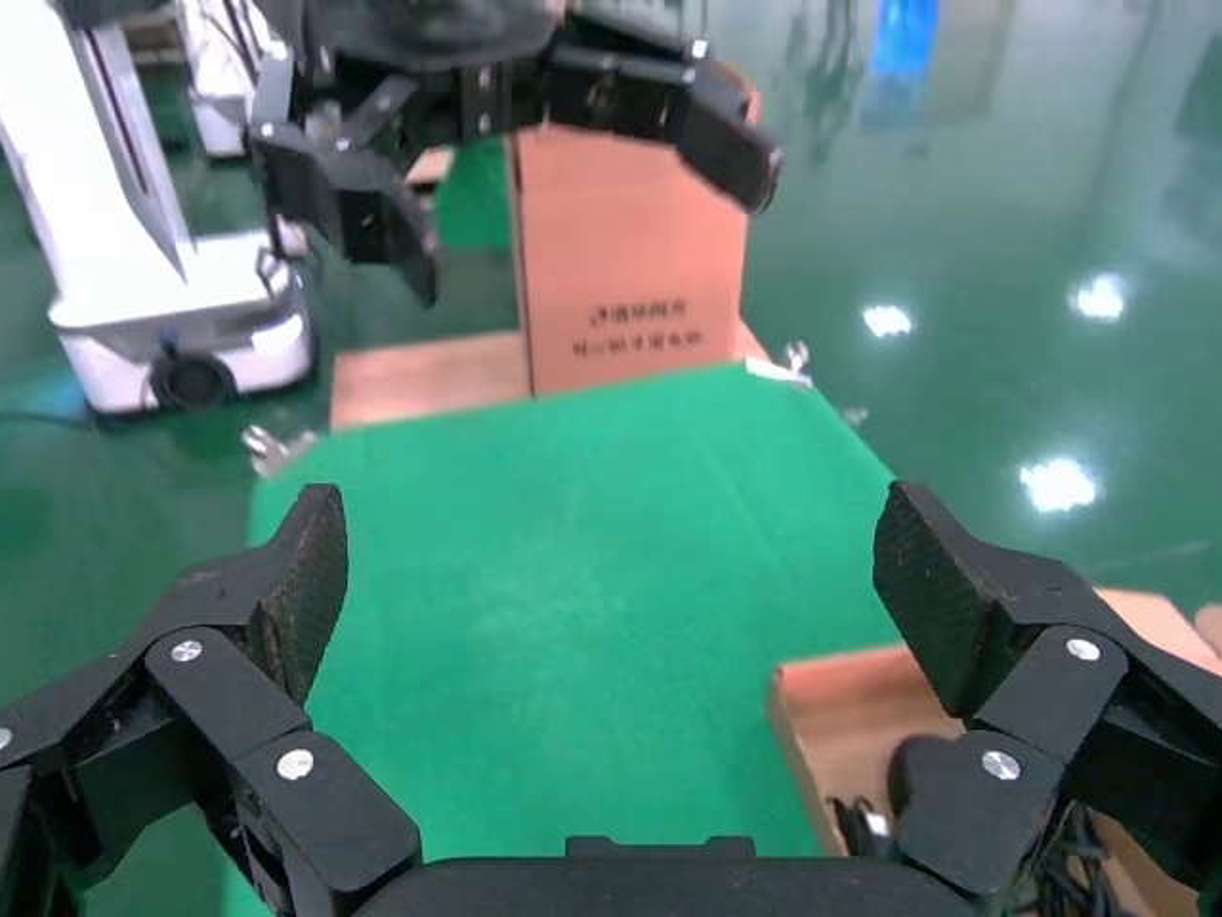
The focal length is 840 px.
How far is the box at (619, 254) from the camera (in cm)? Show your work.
True span: about 38.3 cm
Endpoints: (518, 262), (745, 245)
Span in pixels = sqrt((745 - 518)^2 + (262 - 245)^2) = 228 px
Distance from the camera = focal length * true span / span in pixels = 840 * 38.3 / 228 = 141.1 cm
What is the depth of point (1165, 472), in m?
1.580
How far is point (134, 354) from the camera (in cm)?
196.2
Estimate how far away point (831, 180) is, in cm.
273.1
